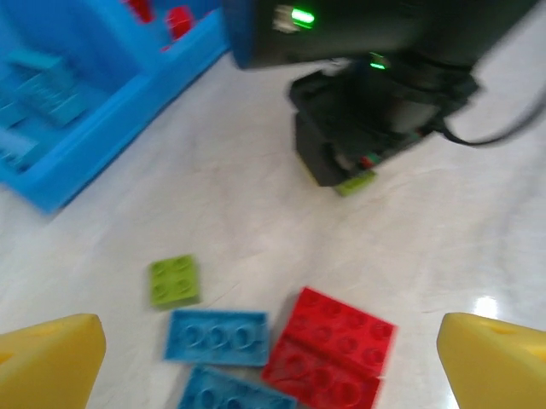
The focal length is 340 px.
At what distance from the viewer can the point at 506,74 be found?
344 millimetres

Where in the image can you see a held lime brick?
[354, 182]

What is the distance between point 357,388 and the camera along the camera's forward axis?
0.615ft

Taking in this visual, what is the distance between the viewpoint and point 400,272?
9.59 inches

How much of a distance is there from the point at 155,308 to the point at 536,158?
0.337m

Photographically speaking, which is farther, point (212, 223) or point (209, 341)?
point (212, 223)

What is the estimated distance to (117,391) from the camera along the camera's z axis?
21.5 cm

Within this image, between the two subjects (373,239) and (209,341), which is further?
(373,239)

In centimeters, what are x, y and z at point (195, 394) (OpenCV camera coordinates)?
(-4.2, 11.0, 19.3)

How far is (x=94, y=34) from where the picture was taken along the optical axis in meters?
0.286

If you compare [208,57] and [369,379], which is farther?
[208,57]

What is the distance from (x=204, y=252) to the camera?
262 mm

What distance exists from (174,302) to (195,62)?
0.764 feet

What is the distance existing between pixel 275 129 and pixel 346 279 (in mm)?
159

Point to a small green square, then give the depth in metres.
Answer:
[175, 281], 0.229 metres

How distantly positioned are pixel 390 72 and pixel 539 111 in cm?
25.5

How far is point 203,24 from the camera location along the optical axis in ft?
1.072

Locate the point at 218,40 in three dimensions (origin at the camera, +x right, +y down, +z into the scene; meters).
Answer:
(-0.051, -0.172, 0.347)

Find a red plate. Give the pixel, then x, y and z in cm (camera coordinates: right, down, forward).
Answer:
(328, 349), at (3.6, 8.6, 19.9)

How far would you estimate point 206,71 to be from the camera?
37.3cm
